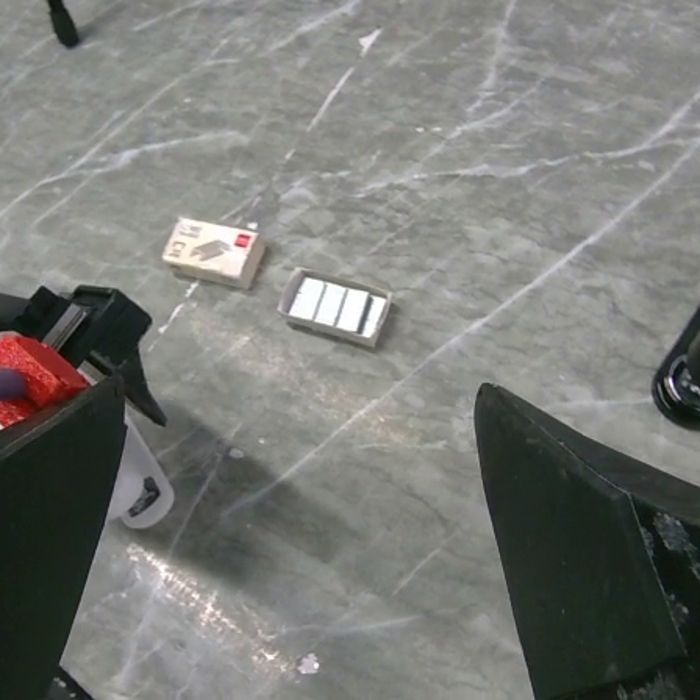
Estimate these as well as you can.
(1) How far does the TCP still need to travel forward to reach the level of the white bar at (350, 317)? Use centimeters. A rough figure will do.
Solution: Around 14 cm to go.
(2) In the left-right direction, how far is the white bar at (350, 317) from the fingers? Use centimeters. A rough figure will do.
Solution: Around 2 cm right.
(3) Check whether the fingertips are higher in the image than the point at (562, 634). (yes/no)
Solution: Yes.
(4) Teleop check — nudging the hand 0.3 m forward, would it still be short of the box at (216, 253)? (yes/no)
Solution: no
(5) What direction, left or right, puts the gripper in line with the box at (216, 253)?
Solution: My answer: left.
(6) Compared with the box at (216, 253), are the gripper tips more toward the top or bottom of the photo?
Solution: The gripper tips are nearer the bottom of the photo than the box at (216, 253).
